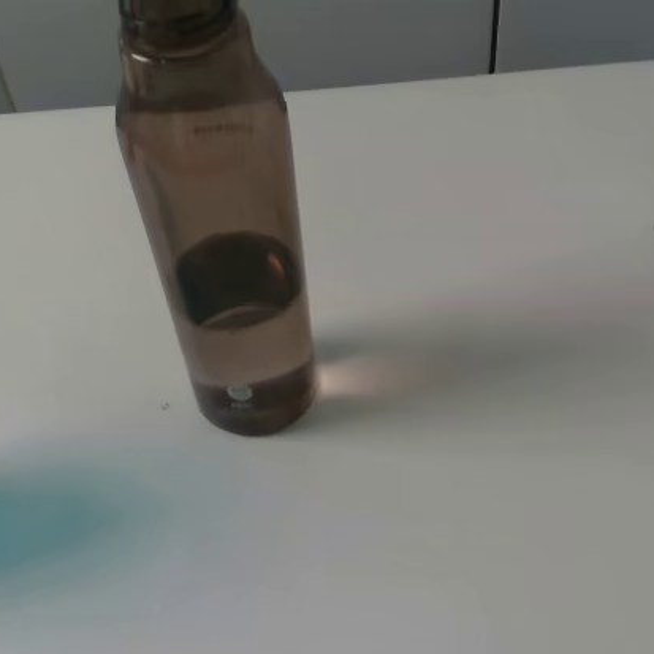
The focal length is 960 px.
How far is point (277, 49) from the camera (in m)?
0.68
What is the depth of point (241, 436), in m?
0.41
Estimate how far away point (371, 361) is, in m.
0.43
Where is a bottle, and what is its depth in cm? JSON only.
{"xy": [203, 122], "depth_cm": 28.6}
